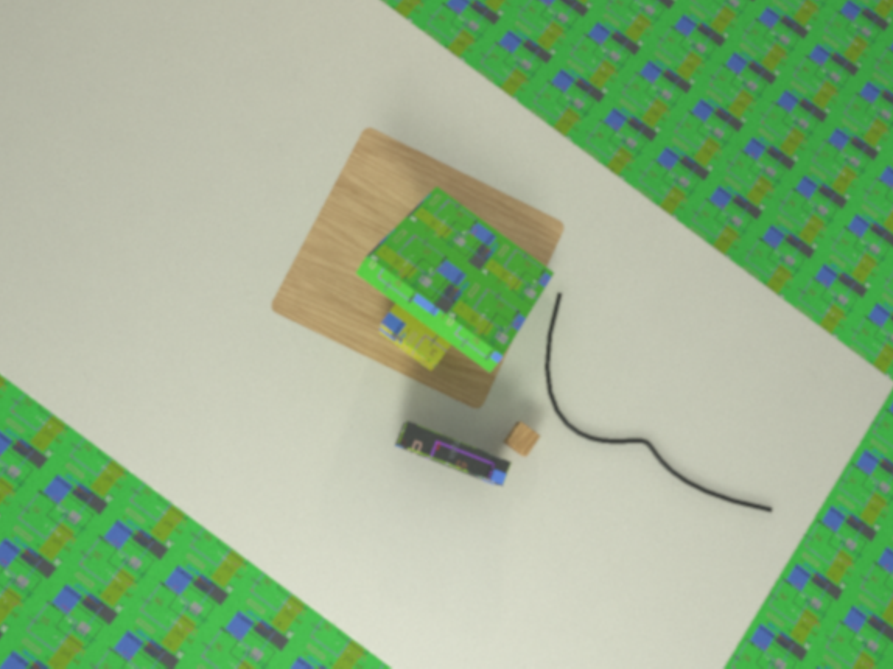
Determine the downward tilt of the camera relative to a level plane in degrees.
80
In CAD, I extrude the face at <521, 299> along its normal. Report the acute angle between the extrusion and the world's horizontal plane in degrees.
49
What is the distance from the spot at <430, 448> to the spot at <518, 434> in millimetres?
114
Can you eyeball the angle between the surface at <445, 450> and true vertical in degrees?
90
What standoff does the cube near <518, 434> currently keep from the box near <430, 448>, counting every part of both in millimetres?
19
